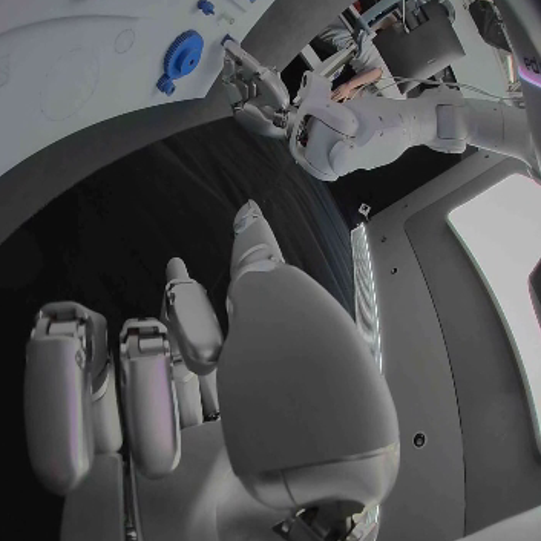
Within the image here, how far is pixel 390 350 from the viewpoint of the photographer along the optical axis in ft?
5.274

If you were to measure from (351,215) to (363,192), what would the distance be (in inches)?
14.67

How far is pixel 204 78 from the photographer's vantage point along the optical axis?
30.7 cm

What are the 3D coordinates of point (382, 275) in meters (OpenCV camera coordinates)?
(1.333, 0.018, 2.313)

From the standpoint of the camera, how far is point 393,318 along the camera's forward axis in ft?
5.934

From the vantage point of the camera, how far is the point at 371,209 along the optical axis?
10.696 feet

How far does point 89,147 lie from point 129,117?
68 mm

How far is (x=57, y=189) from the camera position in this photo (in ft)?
0.541

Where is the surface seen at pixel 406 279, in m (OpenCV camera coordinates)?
(1.450, 0.044, 1.978)

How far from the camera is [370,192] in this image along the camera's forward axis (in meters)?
3.150

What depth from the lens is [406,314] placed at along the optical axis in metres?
1.712

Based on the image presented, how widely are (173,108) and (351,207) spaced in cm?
342.8

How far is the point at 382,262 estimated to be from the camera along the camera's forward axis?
96.44 inches

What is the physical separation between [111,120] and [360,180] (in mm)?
3477

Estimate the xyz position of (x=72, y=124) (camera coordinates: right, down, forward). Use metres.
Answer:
(-0.192, -0.130, 0.130)

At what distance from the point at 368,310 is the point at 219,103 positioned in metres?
2.119

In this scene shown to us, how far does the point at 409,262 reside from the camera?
6.870 ft
